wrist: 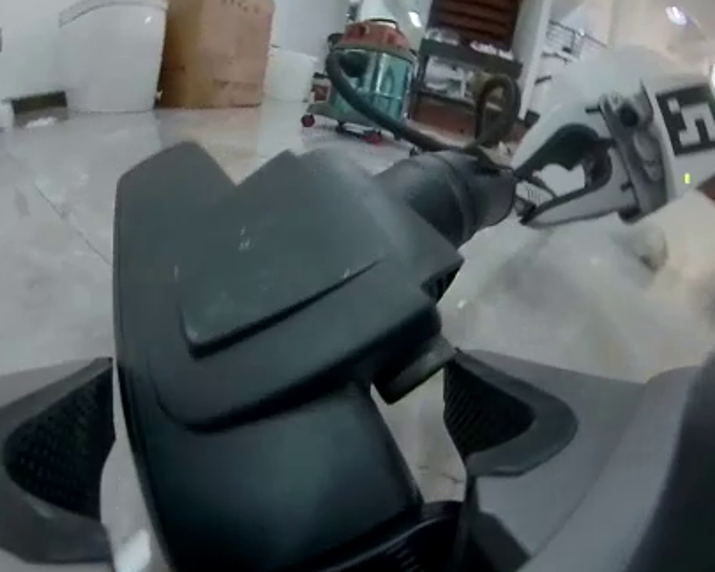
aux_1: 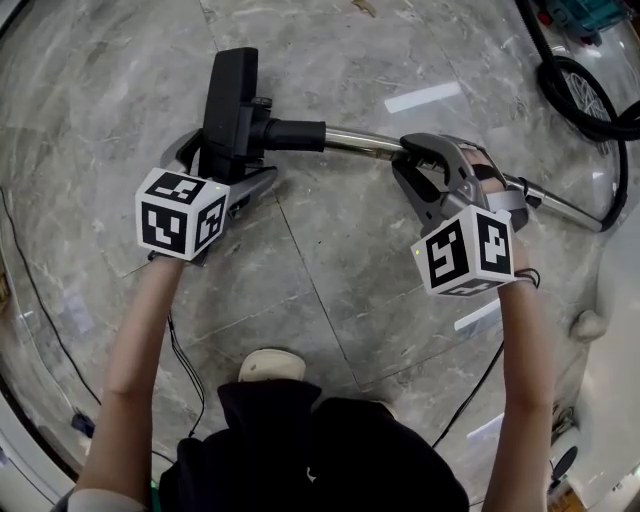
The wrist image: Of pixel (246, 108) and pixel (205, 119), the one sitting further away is pixel (246, 108).
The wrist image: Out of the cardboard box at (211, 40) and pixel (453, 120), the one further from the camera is pixel (453, 120).
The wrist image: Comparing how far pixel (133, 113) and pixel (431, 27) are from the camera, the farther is pixel (431, 27).
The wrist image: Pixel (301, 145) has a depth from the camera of 603 mm.
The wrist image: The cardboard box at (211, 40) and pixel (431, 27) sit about 4393 mm from each other.
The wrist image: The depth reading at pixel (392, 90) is 830 mm.
